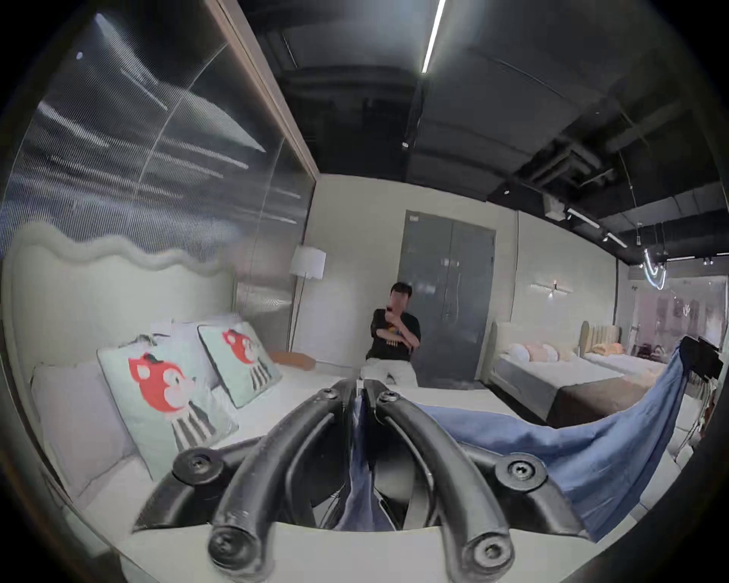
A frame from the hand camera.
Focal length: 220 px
What's the z-distance of the point at (506, 170) from the camera?
Roughly 2.01 m from the viewpoint.
Quick one: depth of the cream bed at (445, 399)?
Its depth is about 1.20 m.
depth from camera for the point at (432, 305)
The camera is 2.93 m from the point at (432, 305).
Compute the depth of the point at (401, 161) in camera coordinates.
Roughly 2.94 m.
Find the depth of the point at (534, 300).
Looks like 2.84 m.
Which one's nearer, the point at (250, 163) or the point at (335, 306)?
Pretty sure it's the point at (250, 163).
Estimate, in the real 3D scene, the distance from the cream bed at (445, 399) to the point at (534, 300).
The distance is about 2.85 m.
